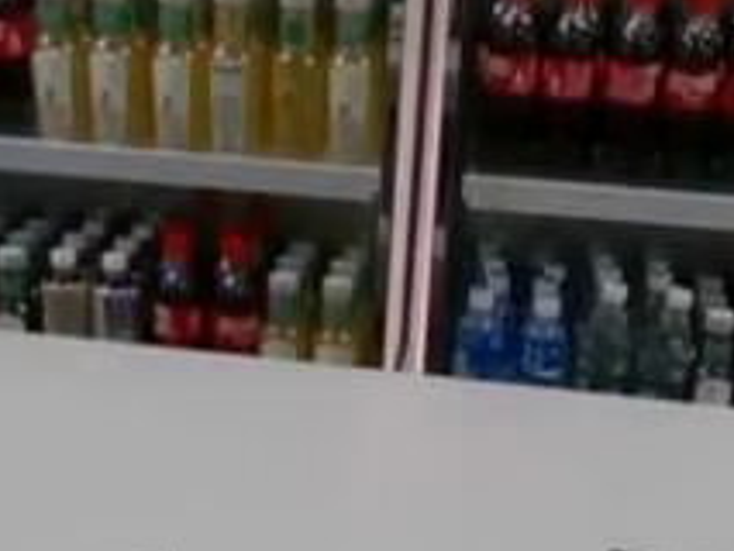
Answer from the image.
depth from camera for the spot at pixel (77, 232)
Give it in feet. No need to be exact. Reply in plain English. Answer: 6 feet.
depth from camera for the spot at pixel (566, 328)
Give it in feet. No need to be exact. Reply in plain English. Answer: 5 feet.
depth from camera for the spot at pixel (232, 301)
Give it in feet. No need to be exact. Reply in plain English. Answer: 5 feet.
